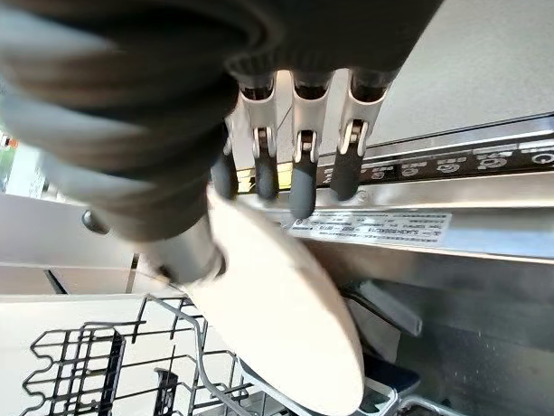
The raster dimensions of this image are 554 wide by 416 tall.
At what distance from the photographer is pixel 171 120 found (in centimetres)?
6.2

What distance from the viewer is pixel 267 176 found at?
14.9cm

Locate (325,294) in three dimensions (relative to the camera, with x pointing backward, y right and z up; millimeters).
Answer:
(-184, 32, -56)

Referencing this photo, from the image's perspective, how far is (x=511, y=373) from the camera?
0.191 meters

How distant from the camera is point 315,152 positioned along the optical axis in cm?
14.4

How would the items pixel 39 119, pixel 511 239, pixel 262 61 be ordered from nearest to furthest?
pixel 39 119 < pixel 262 61 < pixel 511 239

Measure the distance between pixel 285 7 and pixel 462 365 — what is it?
0.825ft

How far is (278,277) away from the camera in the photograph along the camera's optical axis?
18.1cm

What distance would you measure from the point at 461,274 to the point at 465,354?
84 millimetres

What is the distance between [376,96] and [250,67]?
0.057 metres

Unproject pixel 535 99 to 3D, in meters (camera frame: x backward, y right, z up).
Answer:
(-0.201, 0.173, 0.072)

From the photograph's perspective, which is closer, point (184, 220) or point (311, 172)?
point (184, 220)

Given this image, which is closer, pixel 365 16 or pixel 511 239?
pixel 365 16

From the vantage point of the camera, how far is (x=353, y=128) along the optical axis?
126 mm

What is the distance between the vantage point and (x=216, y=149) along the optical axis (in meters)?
0.083

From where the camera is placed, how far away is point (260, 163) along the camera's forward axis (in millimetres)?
146

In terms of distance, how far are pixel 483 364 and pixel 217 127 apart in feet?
0.787

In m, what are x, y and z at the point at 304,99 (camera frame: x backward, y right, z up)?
(-0.126, 0.011, 0.046)

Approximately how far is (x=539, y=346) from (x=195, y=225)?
0.760ft

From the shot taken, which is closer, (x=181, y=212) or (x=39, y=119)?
(x=39, y=119)

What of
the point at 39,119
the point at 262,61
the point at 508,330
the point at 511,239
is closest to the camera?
the point at 39,119

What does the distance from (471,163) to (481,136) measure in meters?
0.019

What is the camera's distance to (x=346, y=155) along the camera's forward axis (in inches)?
5.37
